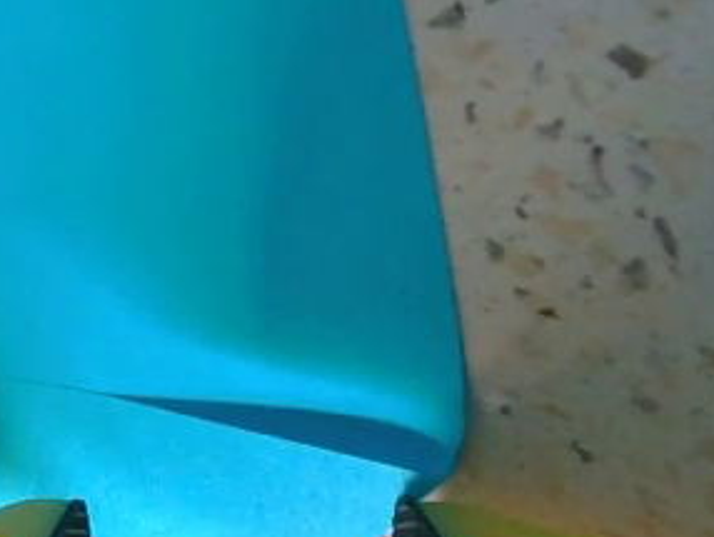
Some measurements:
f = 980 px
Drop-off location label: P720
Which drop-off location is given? P720
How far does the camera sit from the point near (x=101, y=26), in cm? ~9 centimeters.
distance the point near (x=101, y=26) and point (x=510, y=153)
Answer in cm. ~4 centimeters.
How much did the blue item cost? Can't tell from the photo.
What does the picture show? A smooth, folded or curled blue sheet lies on a pale speckled surface, with parts of the gripper at the bottom edge.
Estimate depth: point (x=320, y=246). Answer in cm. ~9 centimeters.
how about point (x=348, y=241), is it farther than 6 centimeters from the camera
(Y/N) Y.
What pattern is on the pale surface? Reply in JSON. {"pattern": "speckled"}
